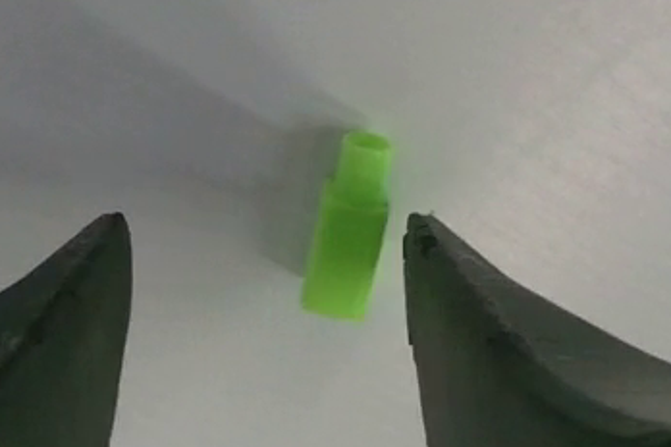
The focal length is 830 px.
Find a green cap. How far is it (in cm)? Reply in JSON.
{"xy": [342, 259], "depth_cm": 15.2}
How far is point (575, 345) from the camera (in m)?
0.087
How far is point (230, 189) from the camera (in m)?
0.159
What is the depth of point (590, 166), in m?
0.152
